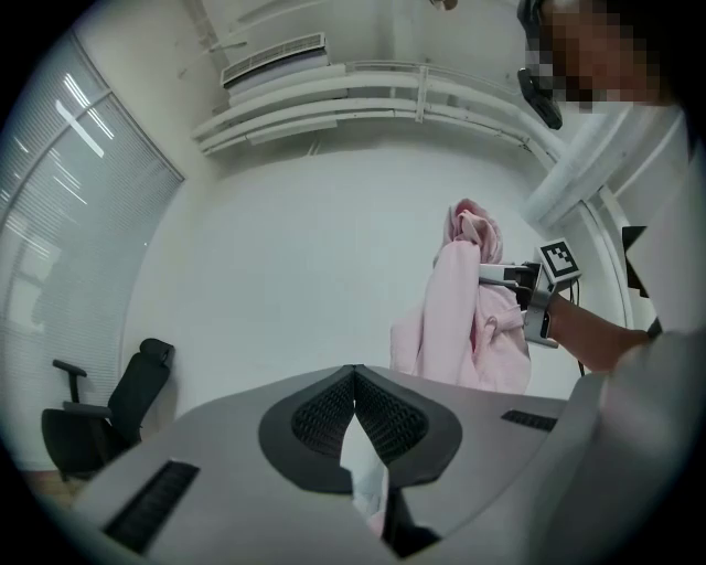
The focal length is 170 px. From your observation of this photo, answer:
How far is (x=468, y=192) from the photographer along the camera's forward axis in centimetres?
90.6

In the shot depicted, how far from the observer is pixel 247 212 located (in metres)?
1.053

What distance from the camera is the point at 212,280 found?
890mm

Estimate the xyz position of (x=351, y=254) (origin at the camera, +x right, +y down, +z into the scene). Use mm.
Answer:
(-7, -156, 831)

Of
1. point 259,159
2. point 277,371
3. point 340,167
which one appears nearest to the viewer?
point 277,371

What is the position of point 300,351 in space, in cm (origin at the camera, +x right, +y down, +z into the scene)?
(-23.3, 29.8, 69.8)

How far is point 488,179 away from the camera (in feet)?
3.096

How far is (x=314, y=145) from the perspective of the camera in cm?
127.7

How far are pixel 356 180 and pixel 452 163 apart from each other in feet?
2.606

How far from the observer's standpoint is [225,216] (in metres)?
1.082

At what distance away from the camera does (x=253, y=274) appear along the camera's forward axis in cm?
86.3

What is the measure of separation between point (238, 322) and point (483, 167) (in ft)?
6.814

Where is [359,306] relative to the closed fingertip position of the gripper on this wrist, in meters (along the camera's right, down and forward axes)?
(0.021, 0.041, 0.627)

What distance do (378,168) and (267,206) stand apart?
84.2cm

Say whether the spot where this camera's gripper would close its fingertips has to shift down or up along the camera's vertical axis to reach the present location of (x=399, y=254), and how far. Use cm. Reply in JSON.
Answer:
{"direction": "up", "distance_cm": 20.6}

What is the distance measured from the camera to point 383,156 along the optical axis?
109.9 centimetres

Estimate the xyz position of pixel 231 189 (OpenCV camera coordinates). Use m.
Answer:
(-1.129, -0.893, 1.217)

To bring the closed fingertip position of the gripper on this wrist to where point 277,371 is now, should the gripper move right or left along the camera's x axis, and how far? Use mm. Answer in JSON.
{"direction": "left", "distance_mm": 353}

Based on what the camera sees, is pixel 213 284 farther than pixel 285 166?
No

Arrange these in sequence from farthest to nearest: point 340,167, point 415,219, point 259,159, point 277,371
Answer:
point 259,159, point 340,167, point 415,219, point 277,371

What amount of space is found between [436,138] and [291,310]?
74.35 inches

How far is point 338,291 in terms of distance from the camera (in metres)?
0.772

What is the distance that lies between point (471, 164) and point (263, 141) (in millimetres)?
1896

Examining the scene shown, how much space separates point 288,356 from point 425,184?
1.283m

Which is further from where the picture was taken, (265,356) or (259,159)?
(259,159)

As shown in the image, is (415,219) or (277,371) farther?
(415,219)

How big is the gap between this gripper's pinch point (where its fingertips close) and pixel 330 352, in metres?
0.629
